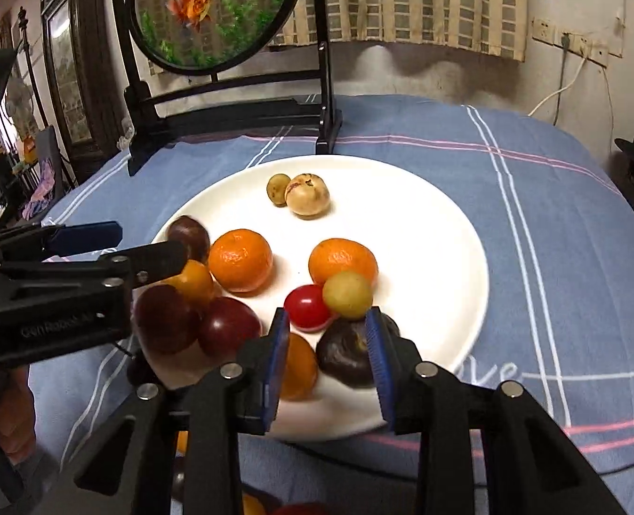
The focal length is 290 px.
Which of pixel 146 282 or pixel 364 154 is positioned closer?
pixel 146 282

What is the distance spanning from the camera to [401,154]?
1.037ft

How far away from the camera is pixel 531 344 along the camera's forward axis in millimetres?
145

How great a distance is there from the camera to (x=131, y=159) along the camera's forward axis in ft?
1.316

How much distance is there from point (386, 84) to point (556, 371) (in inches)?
38.78

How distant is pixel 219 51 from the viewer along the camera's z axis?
318 mm

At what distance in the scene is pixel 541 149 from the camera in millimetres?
295

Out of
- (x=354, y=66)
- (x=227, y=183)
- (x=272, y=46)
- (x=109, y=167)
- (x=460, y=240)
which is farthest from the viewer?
(x=354, y=66)

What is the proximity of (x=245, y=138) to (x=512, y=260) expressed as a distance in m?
0.395

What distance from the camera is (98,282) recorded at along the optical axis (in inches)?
2.94

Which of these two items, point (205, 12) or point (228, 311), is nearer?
point (228, 311)

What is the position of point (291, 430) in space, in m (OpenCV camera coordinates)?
(-0.012, 0.079, 0.116)

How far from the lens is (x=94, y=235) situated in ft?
0.489

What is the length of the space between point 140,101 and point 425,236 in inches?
19.63

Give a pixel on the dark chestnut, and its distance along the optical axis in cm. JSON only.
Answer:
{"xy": [348, 354], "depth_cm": 14.3}

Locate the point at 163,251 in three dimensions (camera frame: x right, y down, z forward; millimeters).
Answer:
(-74, -2, 126)

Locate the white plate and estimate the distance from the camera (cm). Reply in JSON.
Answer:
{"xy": [452, 265], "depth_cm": 18.8}

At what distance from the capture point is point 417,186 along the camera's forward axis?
0.778 feet

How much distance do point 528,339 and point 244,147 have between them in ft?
1.345
